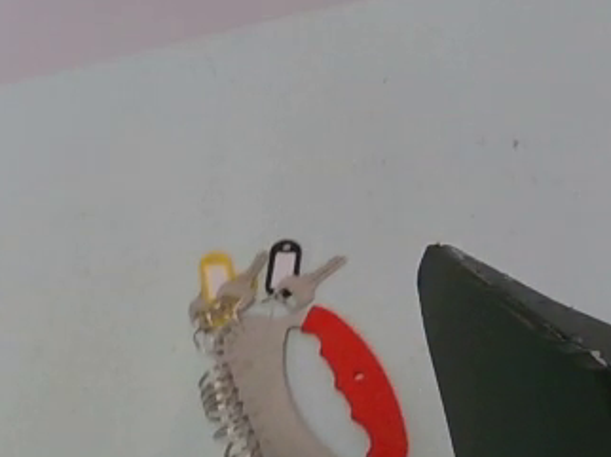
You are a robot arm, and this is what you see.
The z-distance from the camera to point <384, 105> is six hundred eight millimetres.
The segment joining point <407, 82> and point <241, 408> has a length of three hundred nine millimetres.
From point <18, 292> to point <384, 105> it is three hundred twenty-eight millimetres.
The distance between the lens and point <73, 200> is six hundred twenty-five millimetres.
